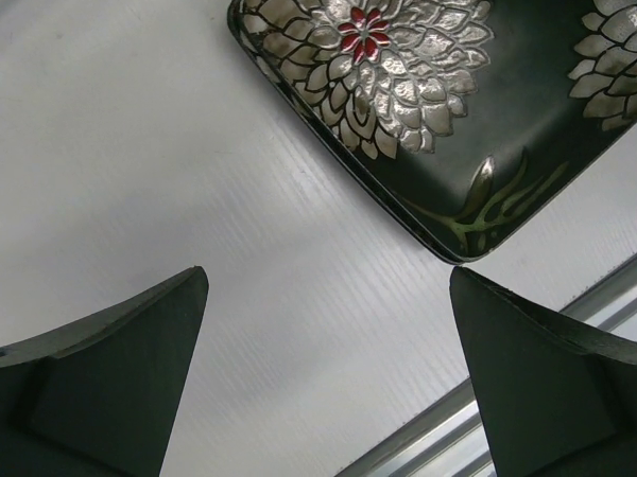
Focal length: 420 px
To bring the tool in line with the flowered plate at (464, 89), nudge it right.
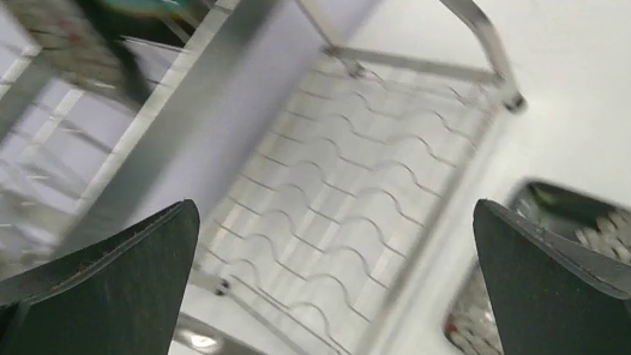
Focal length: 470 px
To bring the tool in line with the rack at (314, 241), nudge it left.
